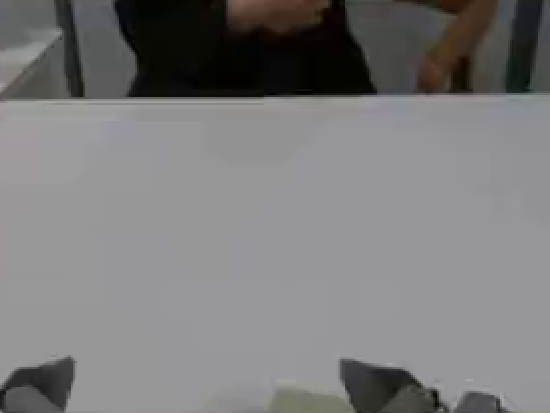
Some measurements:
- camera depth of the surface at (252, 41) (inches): 40.4
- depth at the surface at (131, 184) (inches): 20.2
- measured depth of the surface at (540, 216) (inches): 18.5
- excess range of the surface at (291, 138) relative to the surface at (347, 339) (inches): 8.8
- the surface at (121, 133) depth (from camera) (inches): 23.6
